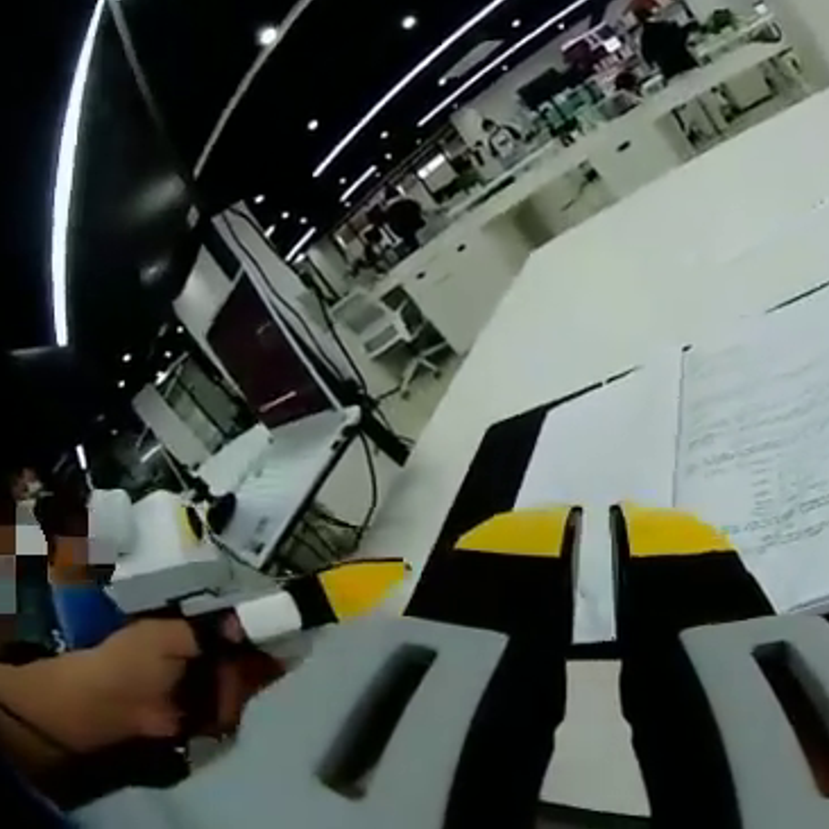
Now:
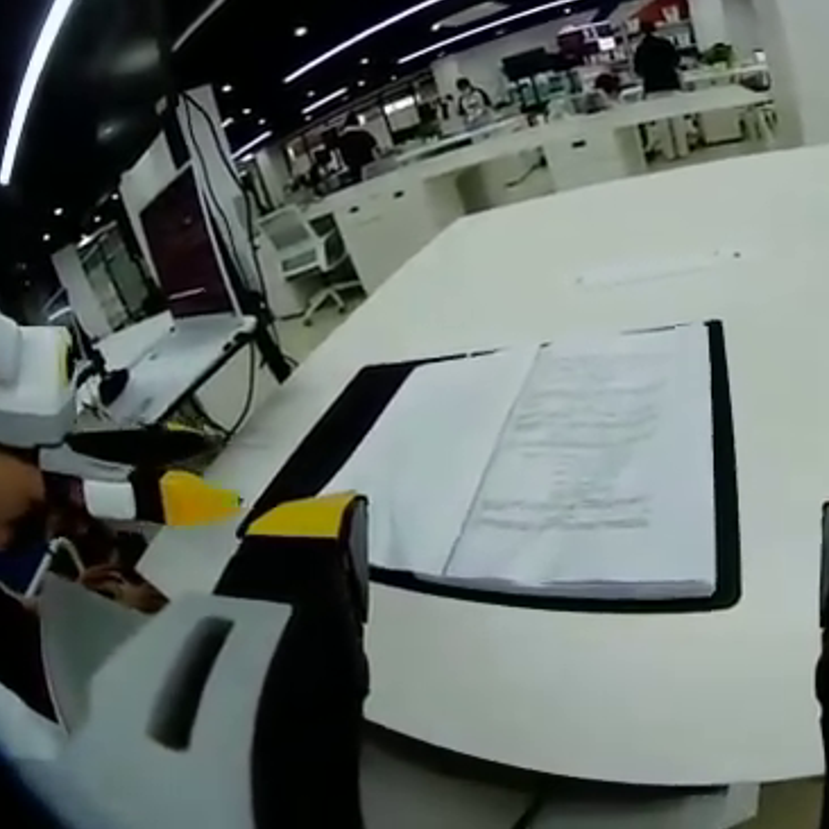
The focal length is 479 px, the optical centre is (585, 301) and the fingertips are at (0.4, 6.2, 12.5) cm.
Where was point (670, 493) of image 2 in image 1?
out of view
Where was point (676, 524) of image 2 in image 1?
out of view
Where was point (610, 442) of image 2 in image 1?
[801, 433]
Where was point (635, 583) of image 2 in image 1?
out of view
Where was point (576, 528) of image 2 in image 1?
[800, 538]
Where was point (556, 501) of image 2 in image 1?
[766, 516]
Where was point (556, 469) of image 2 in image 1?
[752, 481]
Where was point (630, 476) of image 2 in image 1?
out of view
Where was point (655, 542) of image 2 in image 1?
out of view
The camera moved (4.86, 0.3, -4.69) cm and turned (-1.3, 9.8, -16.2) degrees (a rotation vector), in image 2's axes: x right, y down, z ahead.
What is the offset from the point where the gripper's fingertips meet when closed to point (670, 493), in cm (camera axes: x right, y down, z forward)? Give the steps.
Match in image 1: out of view, so can't triangulate
Depth ≈ 30.7 cm
Right of the camera ≈ 5.8 cm
Down from the camera ≈ 13.2 cm
From the fingertips = (right, down, depth) − fingertips = (5.8, 13.2, 30.7) − (0.4, 6.2, 12.5) = (5.4, 7.0, 18.2) cm
Would closing now pinch that exact spot? no
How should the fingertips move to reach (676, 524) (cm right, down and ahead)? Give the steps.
Match in image 1: out of view, so can't triangulate
Depth ≈ 28.2 cm
Right of the camera ≈ 5.8 cm
Down from the camera ≈ 14.4 cm
From the fingertips = (right, down, depth) − fingertips = (5.8, 14.4, 28.2) − (0.4, 6.2, 12.5) = (5.4, 8.2, 15.7) cm
Would closing now pinch that exact spot? no
